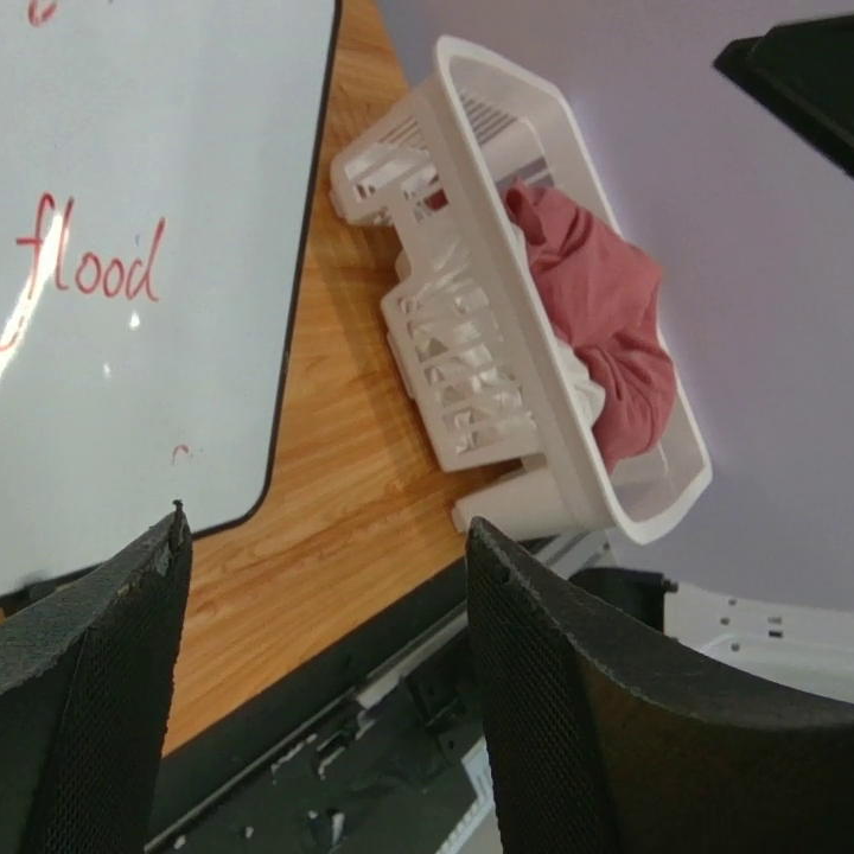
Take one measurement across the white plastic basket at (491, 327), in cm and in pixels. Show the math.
True size: about 35.0 cm
Edge pixels: (426, 80), (598, 528)
Size in the image = sqrt((598 - 426)^2 + (528 - 80)^2) = 480 px
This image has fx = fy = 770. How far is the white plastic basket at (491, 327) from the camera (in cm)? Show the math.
Depth = focal length * true size / size in the image = 770 * 35.0 / 480 = 56.1 cm
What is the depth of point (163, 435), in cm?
37.5
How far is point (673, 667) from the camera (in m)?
0.08
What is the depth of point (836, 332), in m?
0.69
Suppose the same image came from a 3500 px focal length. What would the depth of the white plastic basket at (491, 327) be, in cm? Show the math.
Depth = focal length * true size / size in the image = 3500 * 35.0 / 480 = 255.2 cm
